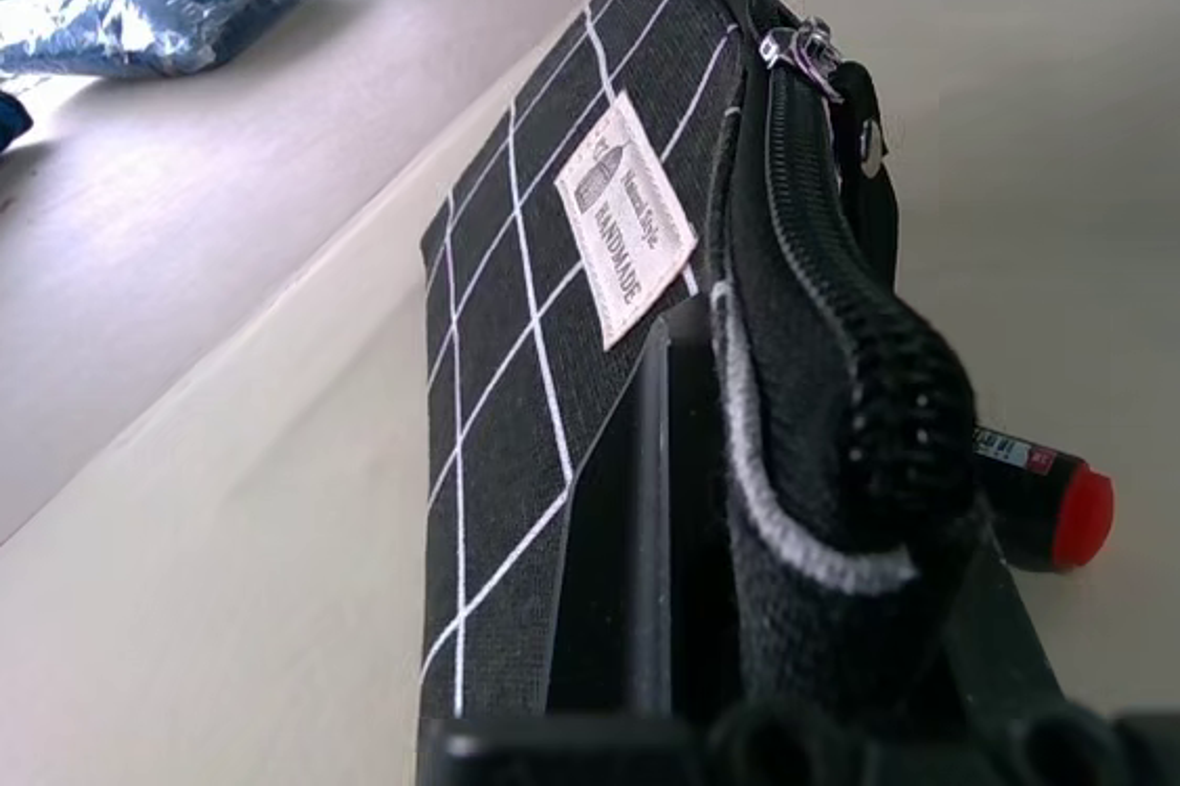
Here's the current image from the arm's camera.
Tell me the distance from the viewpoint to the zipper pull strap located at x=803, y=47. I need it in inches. 4.1 in
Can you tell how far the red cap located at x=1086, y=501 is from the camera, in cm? 12.6 cm
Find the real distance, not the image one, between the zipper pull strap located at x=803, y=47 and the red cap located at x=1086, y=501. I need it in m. 0.083 m
